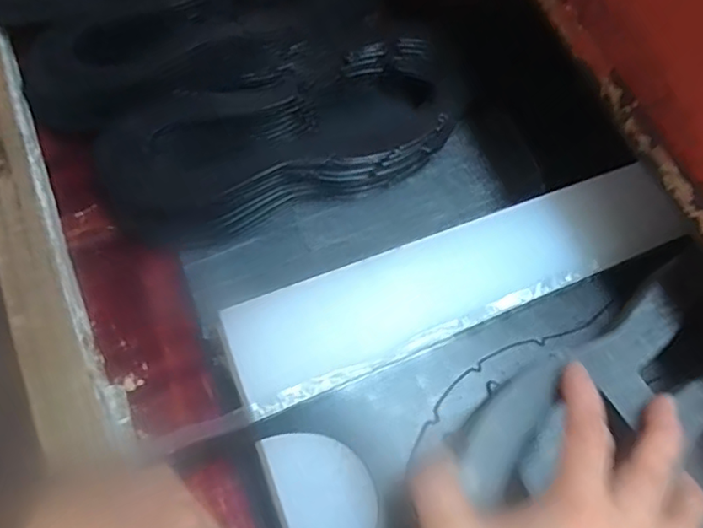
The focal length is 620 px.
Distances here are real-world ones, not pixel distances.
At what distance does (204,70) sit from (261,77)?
0.121 ft

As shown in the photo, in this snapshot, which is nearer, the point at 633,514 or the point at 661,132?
the point at 633,514

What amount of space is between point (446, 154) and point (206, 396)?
0.711 feet

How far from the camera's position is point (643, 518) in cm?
24.1

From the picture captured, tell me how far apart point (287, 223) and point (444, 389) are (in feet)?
0.47

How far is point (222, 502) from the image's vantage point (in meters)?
0.34

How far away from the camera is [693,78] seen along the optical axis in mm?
274

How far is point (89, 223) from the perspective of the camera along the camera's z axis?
1.293ft

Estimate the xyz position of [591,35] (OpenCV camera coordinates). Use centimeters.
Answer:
(12.1, -11.6, 31.2)

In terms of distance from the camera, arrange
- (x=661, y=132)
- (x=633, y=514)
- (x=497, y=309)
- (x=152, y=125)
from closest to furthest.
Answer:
1. (x=633, y=514)
2. (x=661, y=132)
3. (x=497, y=309)
4. (x=152, y=125)

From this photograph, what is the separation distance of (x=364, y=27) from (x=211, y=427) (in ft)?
0.90

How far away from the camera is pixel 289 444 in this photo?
30.2 centimetres

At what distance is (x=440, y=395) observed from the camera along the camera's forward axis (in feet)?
1.03

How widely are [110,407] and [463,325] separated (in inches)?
7.93

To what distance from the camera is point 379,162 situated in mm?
372

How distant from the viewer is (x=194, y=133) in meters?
0.37

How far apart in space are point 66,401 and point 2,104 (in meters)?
0.20

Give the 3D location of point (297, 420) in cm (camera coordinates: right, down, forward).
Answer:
(-2.7, 7.7, 30.5)

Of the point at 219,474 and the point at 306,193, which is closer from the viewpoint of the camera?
the point at 219,474

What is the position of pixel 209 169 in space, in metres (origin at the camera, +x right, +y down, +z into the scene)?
(-0.083, -0.056, 0.361)

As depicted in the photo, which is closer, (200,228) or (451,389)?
(451,389)

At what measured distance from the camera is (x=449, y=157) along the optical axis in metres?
0.41

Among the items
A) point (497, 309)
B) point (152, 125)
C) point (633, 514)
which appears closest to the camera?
point (633, 514)
